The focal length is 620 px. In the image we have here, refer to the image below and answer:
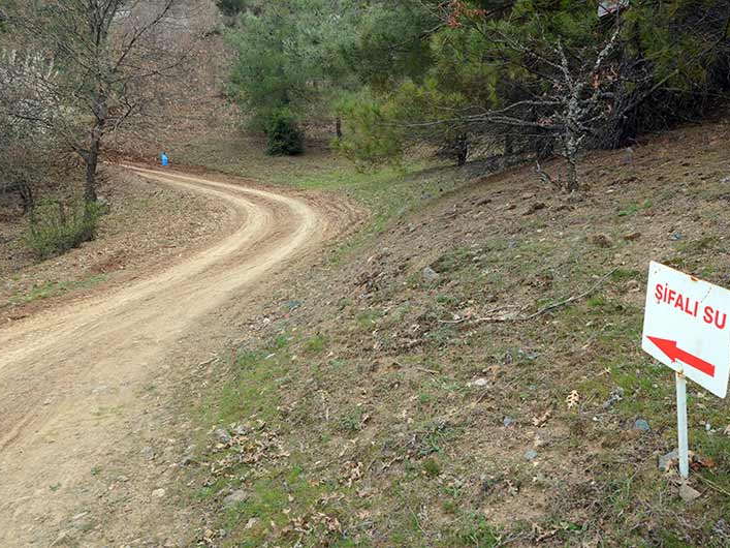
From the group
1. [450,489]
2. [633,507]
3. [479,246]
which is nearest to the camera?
[633,507]

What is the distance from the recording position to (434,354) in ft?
20.3

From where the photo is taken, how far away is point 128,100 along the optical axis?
18877 mm

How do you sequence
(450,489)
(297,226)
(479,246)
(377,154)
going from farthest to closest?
(297,226)
(377,154)
(479,246)
(450,489)

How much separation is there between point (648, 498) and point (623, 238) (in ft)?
13.7

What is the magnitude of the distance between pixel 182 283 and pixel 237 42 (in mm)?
23460

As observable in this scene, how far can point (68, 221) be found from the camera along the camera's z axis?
1838 centimetres

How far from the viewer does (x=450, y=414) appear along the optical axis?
513 centimetres

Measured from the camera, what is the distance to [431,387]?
222 inches

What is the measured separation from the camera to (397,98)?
1206 cm

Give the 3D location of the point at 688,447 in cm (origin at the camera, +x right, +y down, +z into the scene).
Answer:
(200, 107, 381)

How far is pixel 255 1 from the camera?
4080 cm

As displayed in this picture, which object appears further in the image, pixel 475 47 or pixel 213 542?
pixel 475 47

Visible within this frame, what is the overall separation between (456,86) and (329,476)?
29.1ft

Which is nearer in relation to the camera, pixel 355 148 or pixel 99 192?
pixel 355 148

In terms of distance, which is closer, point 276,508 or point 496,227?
point 276,508

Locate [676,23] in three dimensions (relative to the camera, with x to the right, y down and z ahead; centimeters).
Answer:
(484, -388, 953)

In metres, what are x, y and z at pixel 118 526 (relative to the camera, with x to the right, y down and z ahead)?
(-2.16, 2.21, 5.43)

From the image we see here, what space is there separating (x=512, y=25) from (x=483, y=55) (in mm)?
661

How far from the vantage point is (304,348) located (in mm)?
7771

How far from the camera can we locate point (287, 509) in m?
4.92

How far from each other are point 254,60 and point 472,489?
102ft

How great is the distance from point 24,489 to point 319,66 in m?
21.5
